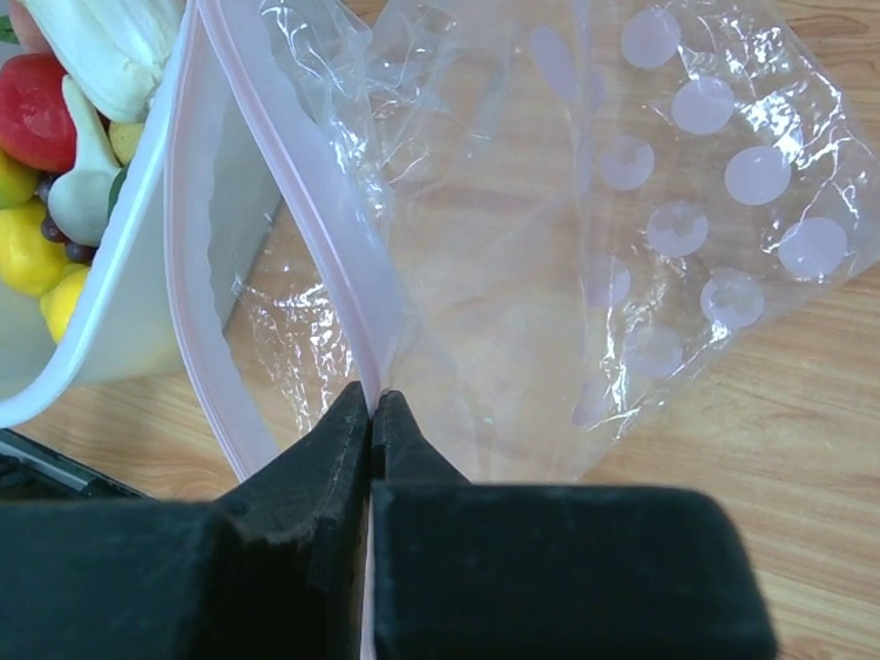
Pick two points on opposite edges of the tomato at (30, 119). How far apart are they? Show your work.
Physical size ~ 7.5 cm
Edges: (19, 55), (40, 170)
Apparent size = sqrt((40 - 19)**2 + (170 - 55)**2) = 117 px
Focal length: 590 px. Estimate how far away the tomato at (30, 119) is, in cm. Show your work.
Depth = focal length * physical size / apparent size = 590 * 7.5 / 117 = 37.8 cm
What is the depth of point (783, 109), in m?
0.30
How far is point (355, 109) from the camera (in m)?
0.37
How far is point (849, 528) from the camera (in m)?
0.28
